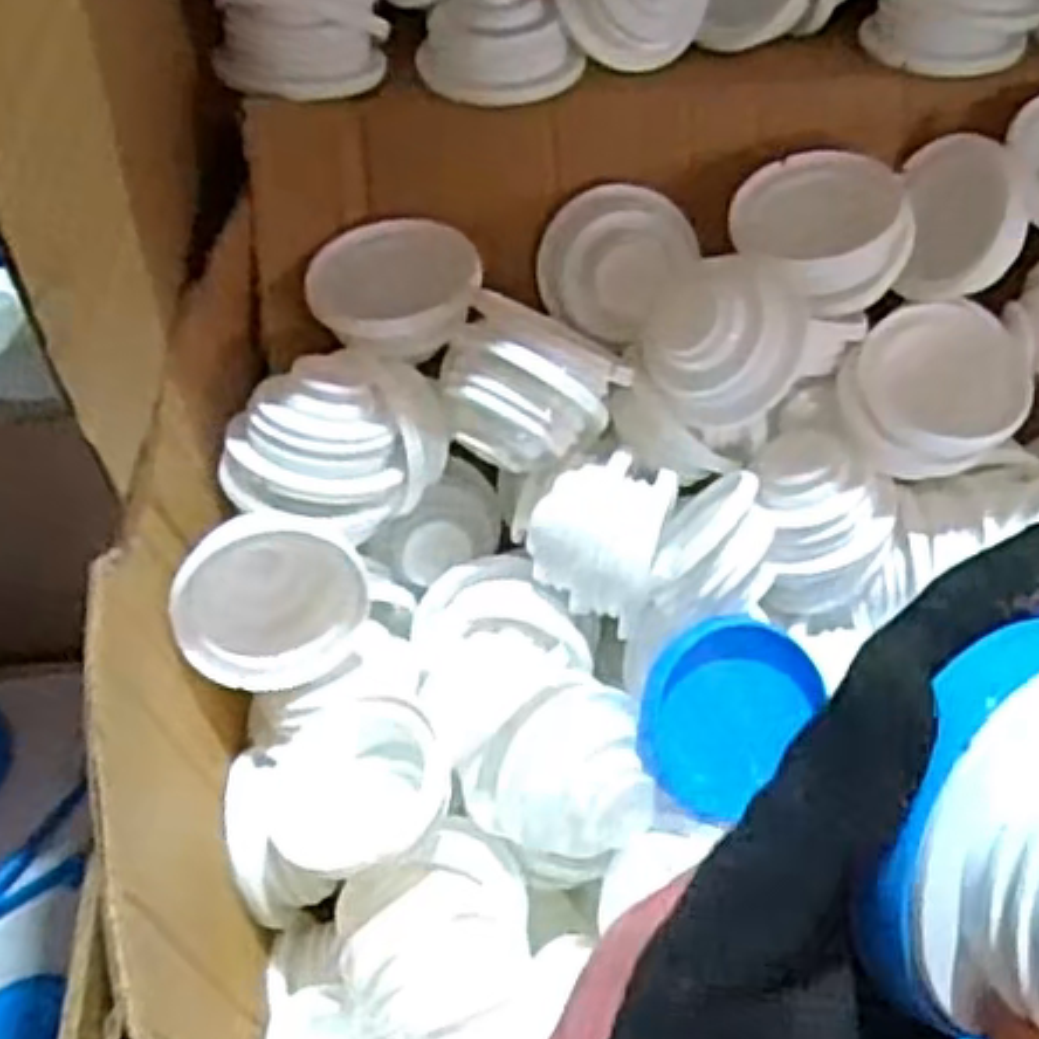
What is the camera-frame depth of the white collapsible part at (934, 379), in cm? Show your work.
Opposite edges: (836, 390), (1034, 390)
Real size across the view ≈ 8.8 cm
Size in pixels = 1034 - 836 = 198 px
Focal length ≈ 1330 px
Distance from the camera = focal length × real size / size in pixels = 1330 × 8.8 / 198 = 59.1 cm
